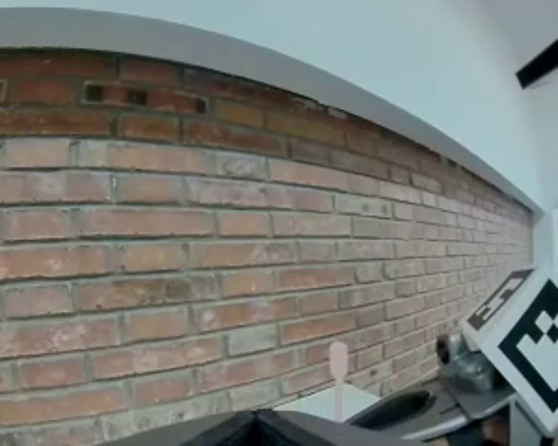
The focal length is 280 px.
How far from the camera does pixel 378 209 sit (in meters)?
0.78

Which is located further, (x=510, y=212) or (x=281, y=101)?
(x=510, y=212)

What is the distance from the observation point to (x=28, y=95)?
35.6 cm

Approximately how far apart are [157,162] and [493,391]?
519 millimetres

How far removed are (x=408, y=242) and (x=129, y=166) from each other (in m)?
0.78

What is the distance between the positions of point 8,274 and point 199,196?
339 mm

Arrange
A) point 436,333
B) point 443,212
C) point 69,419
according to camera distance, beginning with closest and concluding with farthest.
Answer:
point 69,419 → point 436,333 → point 443,212

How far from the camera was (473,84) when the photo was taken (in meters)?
1.09

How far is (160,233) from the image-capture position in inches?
17.72

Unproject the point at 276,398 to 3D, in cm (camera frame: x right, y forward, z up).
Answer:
(-0.1, 51.8, -37.0)

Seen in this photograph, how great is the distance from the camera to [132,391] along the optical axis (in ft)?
1.22

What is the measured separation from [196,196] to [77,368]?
13.99 inches

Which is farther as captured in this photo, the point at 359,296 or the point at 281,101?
the point at 359,296

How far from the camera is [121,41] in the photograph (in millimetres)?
385

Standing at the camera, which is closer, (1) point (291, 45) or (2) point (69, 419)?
(2) point (69, 419)

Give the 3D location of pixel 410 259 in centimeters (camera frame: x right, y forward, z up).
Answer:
(41.2, 84.2, -10.2)

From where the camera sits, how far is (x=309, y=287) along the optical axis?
0.61 meters

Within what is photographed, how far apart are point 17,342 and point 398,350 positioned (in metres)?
0.93

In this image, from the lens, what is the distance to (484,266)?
49.62 inches

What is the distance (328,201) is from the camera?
671mm

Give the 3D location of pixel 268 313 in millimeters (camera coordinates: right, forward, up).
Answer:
(-19, 540, -180)

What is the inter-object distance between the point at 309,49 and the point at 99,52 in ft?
1.24

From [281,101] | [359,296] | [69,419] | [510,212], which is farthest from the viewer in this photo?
[510,212]
